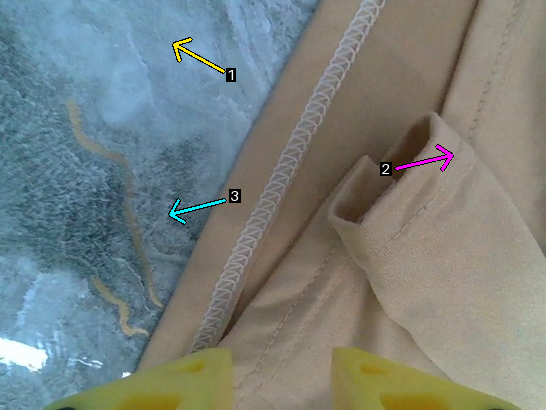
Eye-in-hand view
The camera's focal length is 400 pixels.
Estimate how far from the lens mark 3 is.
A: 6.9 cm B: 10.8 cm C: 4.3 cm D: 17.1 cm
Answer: B
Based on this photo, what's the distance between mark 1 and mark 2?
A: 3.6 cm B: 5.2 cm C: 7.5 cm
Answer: C
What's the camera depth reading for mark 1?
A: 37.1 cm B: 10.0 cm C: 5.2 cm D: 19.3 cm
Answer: B
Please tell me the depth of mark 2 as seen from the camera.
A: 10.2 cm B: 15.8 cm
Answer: A
